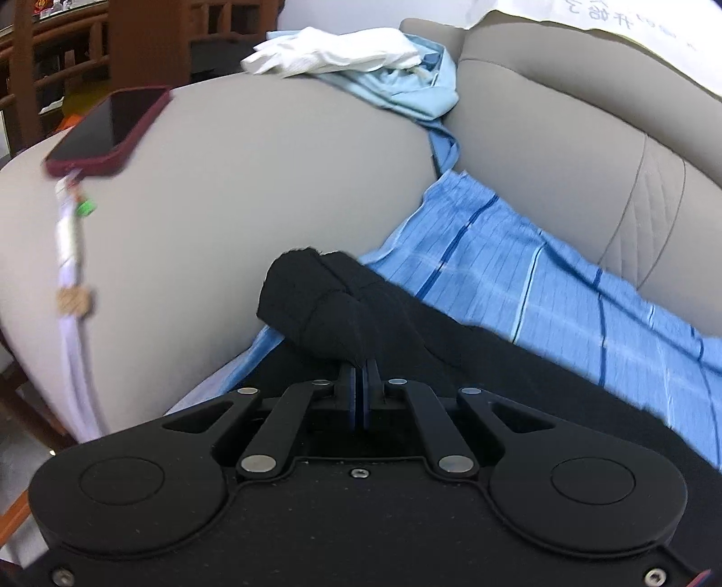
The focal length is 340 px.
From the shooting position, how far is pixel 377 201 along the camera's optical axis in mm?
377

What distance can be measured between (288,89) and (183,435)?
40.2 cm

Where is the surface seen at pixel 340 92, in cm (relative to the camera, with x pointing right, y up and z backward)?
(-2.3, 25.9, -40.4)

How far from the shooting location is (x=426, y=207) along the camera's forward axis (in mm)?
422

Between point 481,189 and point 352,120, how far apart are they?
21.3 centimetres

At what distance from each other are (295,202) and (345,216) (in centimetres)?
6.1

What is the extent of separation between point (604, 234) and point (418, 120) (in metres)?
0.325

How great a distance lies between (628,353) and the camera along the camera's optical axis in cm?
28.1

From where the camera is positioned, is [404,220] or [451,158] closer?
[404,220]

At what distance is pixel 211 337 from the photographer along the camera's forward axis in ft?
0.768

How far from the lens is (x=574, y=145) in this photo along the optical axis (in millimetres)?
390

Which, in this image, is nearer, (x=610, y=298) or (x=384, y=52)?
(x=610, y=298)

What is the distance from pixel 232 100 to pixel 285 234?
166 millimetres

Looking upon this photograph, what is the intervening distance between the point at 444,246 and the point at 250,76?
0.338 meters

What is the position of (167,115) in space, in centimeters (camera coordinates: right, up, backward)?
(-18.3, 16.2, -25.8)

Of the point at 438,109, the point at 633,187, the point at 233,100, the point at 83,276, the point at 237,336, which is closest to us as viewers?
the point at 83,276

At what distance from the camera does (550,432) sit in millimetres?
64

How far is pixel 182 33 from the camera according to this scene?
0.367 meters

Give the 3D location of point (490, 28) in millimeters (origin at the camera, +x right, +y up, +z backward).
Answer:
(224, 432, -415)

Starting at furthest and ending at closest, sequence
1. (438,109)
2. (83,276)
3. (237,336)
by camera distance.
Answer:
1. (438,109)
2. (237,336)
3. (83,276)

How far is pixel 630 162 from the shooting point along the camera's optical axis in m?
0.346

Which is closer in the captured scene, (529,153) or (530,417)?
(530,417)

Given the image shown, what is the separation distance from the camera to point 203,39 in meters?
0.767
